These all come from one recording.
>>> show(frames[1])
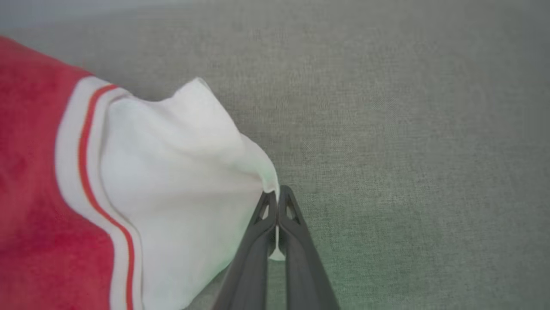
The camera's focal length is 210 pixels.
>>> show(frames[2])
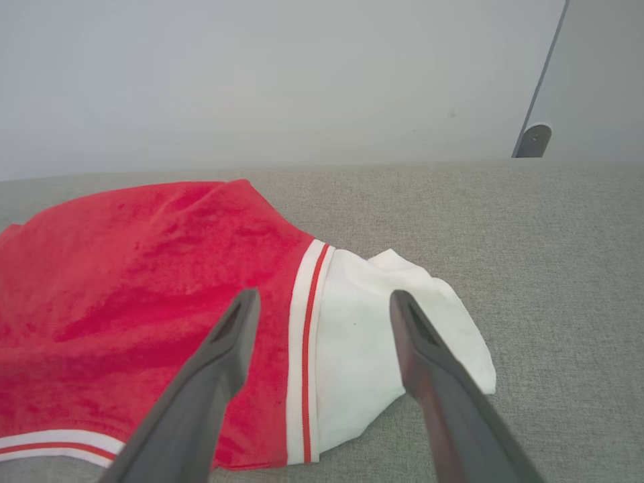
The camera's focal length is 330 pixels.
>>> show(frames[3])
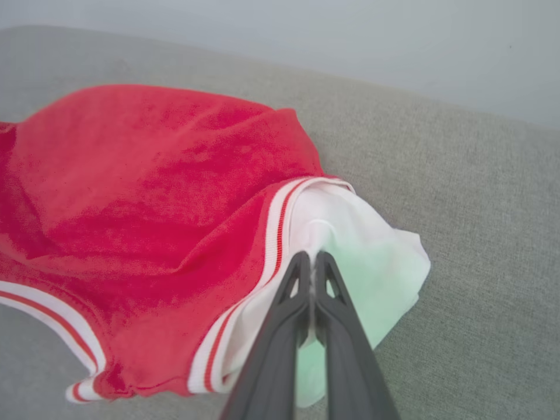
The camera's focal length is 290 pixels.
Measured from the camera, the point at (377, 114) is 24.3 cm away.
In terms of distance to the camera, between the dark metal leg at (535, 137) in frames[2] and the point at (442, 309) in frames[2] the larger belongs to the dark metal leg at (535, 137) in frames[2].
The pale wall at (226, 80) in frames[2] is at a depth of 45.7 cm.
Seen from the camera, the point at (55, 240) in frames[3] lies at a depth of 17.8 cm.
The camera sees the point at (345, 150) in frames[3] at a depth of 22.7 cm.
